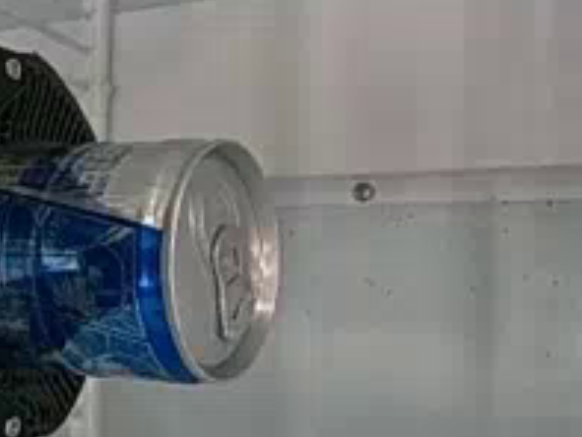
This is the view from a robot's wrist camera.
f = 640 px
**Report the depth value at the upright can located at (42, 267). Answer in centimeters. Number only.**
12.8

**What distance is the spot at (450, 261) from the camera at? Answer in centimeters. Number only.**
27.1

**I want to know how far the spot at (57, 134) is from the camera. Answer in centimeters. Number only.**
16.3

